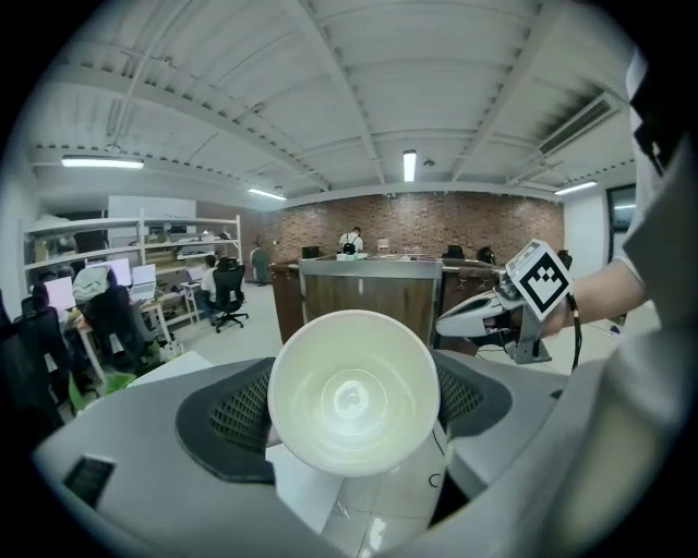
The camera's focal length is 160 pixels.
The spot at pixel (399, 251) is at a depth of 3.86 metres.
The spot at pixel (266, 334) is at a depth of 2.12 metres.
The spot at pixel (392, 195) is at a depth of 3.69 metres.
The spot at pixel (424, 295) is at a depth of 0.74 metres.
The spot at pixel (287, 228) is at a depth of 4.63 metres.
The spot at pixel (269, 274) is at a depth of 5.13 metres.
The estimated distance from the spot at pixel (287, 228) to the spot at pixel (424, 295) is 4.72 metres.
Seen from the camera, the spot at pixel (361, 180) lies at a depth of 3.82 metres.
